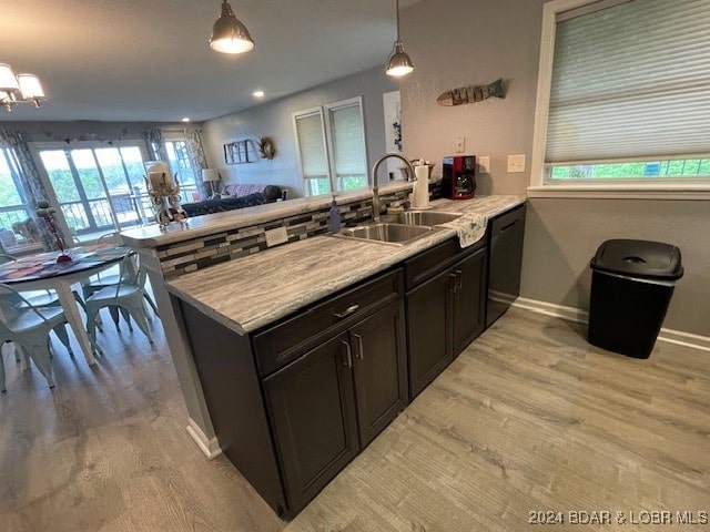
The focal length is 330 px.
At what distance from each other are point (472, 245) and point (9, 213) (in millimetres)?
8469

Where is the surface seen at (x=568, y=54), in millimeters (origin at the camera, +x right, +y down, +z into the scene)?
(1374, -1360, 2135)

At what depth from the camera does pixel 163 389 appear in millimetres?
2201

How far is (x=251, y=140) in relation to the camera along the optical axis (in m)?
7.10

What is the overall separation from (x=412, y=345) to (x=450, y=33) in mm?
2335

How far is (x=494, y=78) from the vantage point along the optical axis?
2.40m

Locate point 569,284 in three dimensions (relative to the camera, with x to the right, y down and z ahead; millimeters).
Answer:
(1614, 138, 2494)

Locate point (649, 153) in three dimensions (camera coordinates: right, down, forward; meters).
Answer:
(1.80, -0.69, 2.03)

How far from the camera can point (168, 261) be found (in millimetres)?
1382

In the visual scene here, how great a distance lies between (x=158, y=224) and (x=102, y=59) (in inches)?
118

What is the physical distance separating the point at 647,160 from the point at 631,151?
10cm

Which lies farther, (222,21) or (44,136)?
(44,136)

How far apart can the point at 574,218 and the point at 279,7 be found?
8.72 feet

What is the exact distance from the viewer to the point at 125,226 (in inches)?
303

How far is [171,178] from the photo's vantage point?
1526 mm

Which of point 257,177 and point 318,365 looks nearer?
point 318,365

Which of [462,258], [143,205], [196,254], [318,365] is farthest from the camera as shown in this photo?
[143,205]

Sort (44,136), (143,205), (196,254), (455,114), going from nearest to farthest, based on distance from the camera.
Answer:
(196,254), (455,114), (44,136), (143,205)

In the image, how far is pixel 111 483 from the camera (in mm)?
1547

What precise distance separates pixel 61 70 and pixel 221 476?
4.35m

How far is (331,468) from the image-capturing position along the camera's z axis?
1.38 metres

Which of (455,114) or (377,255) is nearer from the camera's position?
(377,255)

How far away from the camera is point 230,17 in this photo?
129 centimetres
